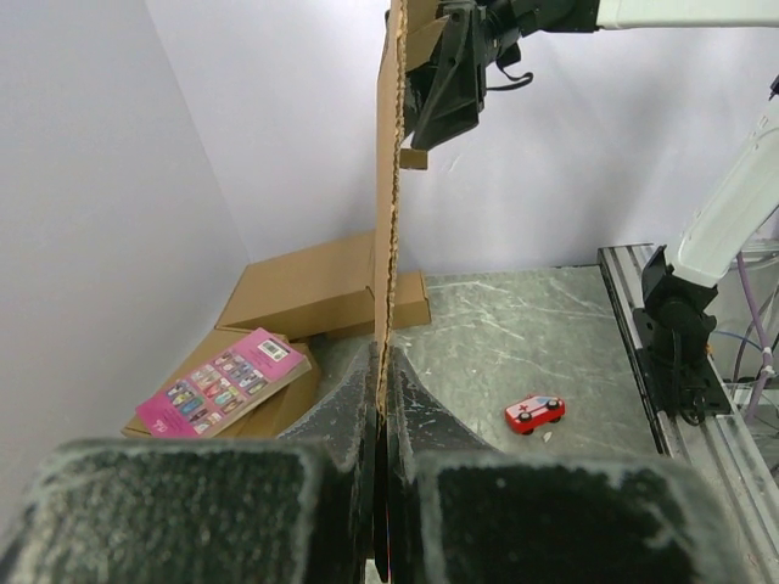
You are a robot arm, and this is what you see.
[request] Which direction, right or left, gets the box @ (280, 413) over to the red toy ambulance?
[reply] right
[request] Seen from the wrist camera, is moving the pink booklet toward the red toy ambulance a move to the right or to the left?
[reply] right
[request] The red toy ambulance is the destination. Which way should the cardboard @ (307, 292) be pushed: left or right?
[reply] right
